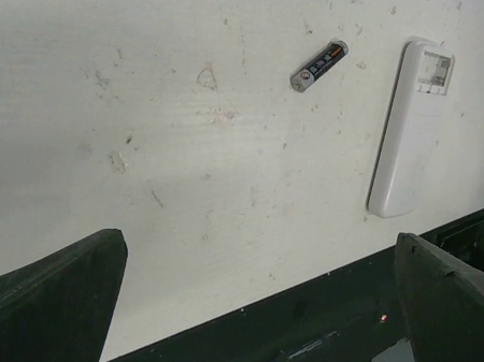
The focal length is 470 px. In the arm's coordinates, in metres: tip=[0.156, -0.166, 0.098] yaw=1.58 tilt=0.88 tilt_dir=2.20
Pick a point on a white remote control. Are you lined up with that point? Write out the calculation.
White remote control: at (421, 91)
Going straight down, the gripper lands at: (122, 162)
Error right in the image ≈ 0.228 m
Error up in the image ≈ 0.000 m
Image right, in the arm's axes = (cos(yaw), sin(yaw)) = (cos(1.58), sin(1.58)) = (-0.009, 1.000)
Image up, in the arm's axes = (-sin(yaw), cos(yaw)) = (-1.000, -0.009)
Move = error right * image right + error up * image up = 0.228 * (-0.009, 1.000) + 0.000 * (-1.000, -0.009) = (-0.002, 0.228) m
New position = tip + move = (0.156, -0.166) + (-0.002, 0.228) = (0.154, 0.062) m
Length of the move = sqrt((-0.002)^2 + 0.228^2) = 0.228 m
Lined up (within 0.02 m)? 0.228 >= 0.02, so no
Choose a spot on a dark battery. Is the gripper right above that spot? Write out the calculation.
Dark battery: at (332, 54)
Going straight down, the gripper lands at: (122, 162)
Error right in the image ≈ 0.131 m
Error up in the image ≈ 0.036 m
Image right, in the arm's axes = (cos(yaw), sin(yaw)) = (cos(1.58), sin(1.58)) = (-0.009, 1.000)
Image up, in the arm's axes = (-sin(yaw), cos(yaw)) = (-1.000, -0.009)
Move = error right * image right + error up * image up = 0.131 * (-0.009, 1.000) + 0.036 * (-1.000, -0.009) = (-0.037, 0.131) m
New position = tip + move = (0.156, -0.166) + (-0.037, 0.131) = (0.119, -0.035) m
Length of the move = sqrt((-0.037)^2 + 0.131^2) = 0.136 m
Lined up (within 0.02 m)? 0.136 >= 0.02, so no
